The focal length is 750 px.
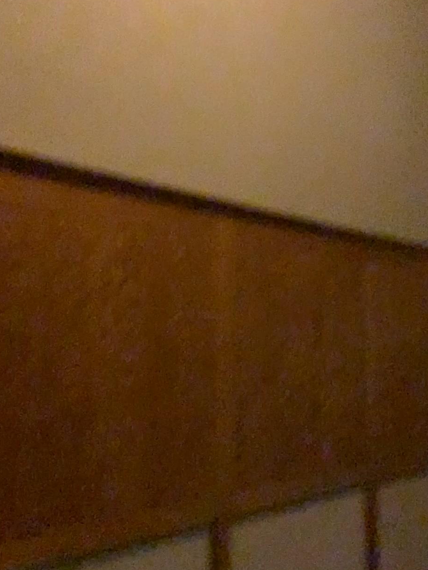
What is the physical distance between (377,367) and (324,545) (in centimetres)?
99

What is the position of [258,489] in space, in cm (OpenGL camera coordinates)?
(20, -92, -336)

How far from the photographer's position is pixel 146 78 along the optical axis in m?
2.98

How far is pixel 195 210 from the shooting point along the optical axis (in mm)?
3122

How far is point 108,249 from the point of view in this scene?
2756mm

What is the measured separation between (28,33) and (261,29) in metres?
1.37

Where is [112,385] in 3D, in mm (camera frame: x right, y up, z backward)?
(-375, -368, -2737)

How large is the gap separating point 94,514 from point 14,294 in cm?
85

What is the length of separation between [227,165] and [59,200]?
38.0 inches

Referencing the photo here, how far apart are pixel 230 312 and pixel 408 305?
5.28 ft

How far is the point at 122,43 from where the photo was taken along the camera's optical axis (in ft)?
9.46

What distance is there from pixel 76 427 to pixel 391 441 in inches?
88.0

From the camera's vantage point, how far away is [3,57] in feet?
8.12

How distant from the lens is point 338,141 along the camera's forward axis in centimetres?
401

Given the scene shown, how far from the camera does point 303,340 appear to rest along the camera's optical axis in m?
3.63

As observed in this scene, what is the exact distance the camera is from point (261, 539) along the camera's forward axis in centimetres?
339

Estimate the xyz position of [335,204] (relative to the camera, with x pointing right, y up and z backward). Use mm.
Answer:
(638, 427, -3931)

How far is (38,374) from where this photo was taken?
2.50 m
